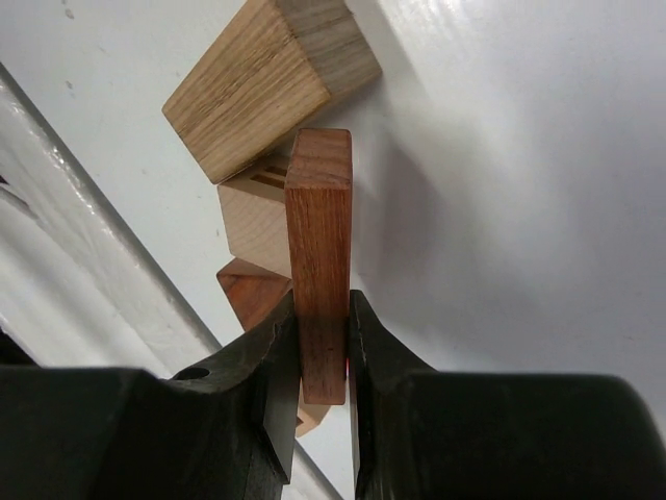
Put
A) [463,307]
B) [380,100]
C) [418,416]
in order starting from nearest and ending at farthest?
1. [418,416]
2. [380,100]
3. [463,307]

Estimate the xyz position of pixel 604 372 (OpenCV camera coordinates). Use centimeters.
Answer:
(8.6, 4.1, 13.3)

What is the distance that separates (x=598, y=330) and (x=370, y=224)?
0.265ft

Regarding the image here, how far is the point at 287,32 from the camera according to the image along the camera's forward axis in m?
0.094

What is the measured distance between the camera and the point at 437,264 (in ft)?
0.472

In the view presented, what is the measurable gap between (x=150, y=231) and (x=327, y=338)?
163 mm

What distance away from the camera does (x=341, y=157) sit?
0.323 ft

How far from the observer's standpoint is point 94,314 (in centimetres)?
40.3

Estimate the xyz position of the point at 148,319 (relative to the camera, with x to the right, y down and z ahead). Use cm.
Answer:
(-14.3, 5.3, 30.1)

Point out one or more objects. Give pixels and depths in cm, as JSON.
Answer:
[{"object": "reddish-brown bar", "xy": [319, 240], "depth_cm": 9.8}, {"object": "lettered cube", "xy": [255, 219], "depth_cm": 13.7}]

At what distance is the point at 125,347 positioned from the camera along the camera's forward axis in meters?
0.409

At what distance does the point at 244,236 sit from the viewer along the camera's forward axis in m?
0.145

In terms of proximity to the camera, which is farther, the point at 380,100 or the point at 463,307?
the point at 463,307

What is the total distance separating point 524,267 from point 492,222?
1.8 cm

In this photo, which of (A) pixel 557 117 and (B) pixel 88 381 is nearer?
(B) pixel 88 381

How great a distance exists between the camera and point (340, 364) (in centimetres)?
12.8

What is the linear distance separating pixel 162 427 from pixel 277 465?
50 millimetres

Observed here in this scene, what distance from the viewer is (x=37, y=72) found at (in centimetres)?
20.8
